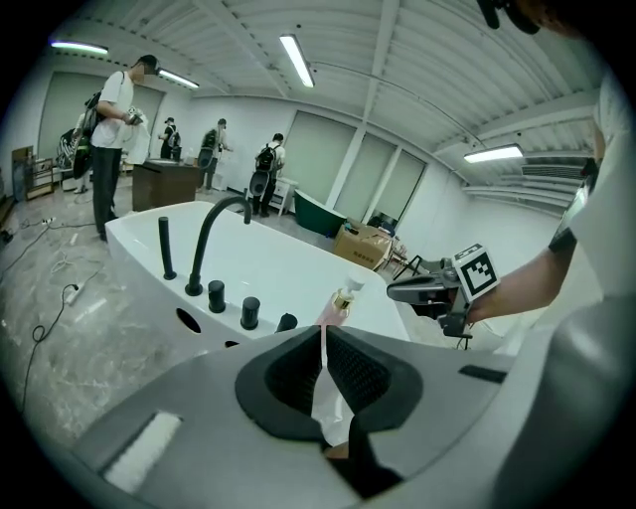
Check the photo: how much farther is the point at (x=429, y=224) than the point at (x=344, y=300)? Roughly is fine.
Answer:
3.0 m.
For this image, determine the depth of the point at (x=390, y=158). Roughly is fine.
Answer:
3.1 m.
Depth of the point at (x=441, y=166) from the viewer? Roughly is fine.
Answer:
2.8 m.
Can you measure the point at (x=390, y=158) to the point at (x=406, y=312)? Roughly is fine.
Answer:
3.4 m.
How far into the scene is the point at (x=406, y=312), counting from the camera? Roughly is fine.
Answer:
1.8 m.
